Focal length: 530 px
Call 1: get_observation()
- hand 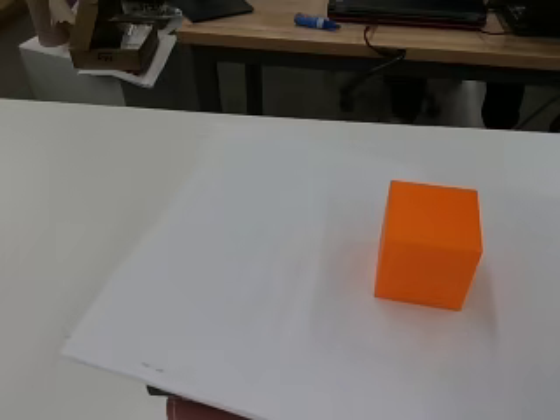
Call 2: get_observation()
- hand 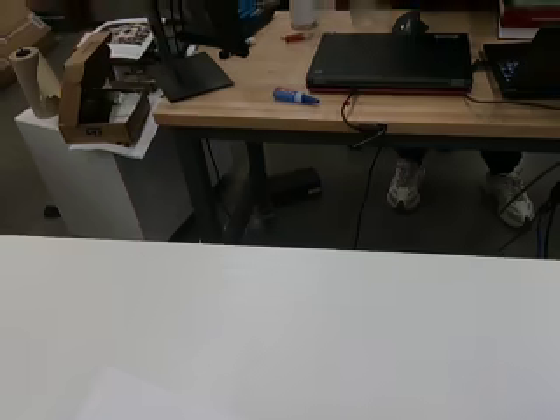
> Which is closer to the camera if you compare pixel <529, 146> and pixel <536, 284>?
Pixel <536, 284>
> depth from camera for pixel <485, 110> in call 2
43.8 inches
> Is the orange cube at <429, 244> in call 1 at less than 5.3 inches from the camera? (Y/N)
N
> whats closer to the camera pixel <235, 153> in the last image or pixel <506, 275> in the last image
Pixel <506, 275> in the last image
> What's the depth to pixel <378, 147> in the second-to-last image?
27.5 inches
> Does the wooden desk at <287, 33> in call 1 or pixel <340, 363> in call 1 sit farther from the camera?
The wooden desk at <287, 33> in call 1
